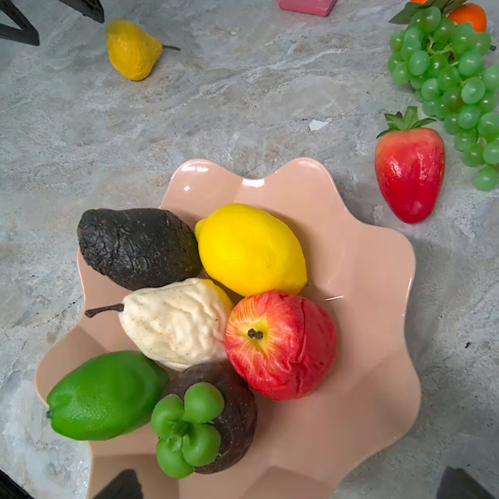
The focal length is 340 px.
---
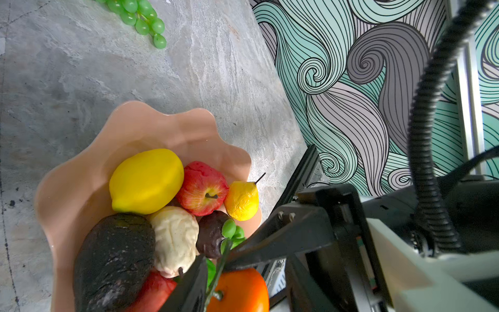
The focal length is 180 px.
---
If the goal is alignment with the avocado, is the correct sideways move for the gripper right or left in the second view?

left

